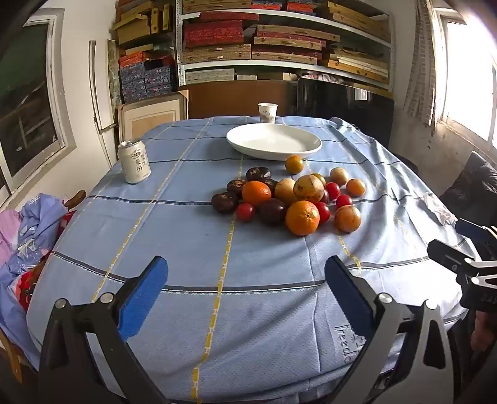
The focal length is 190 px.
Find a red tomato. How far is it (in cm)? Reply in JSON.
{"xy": [245, 211], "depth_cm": 27.6}
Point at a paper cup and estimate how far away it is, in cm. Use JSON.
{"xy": [266, 110], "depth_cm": 63.4}
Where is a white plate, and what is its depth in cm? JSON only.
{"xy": [259, 140], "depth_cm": 53.8}
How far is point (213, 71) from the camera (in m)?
1.23
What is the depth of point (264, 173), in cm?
35.8
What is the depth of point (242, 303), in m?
0.17
